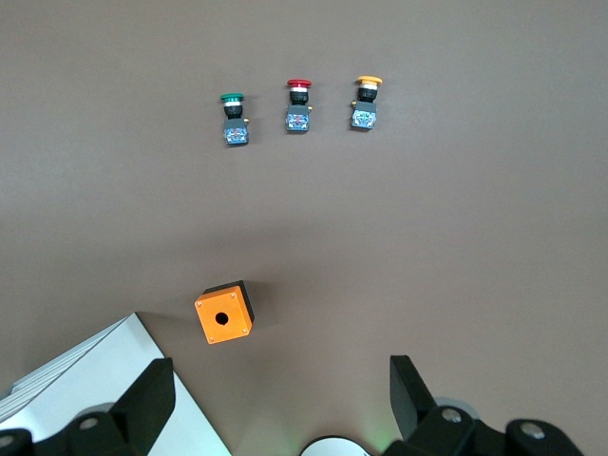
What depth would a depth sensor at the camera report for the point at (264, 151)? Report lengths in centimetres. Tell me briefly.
Close to 61.2 centimetres.
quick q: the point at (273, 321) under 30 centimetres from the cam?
Nope
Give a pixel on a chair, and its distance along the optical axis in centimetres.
The camera can't see the chair from here.
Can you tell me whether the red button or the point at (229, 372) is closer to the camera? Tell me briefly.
Should be the red button.
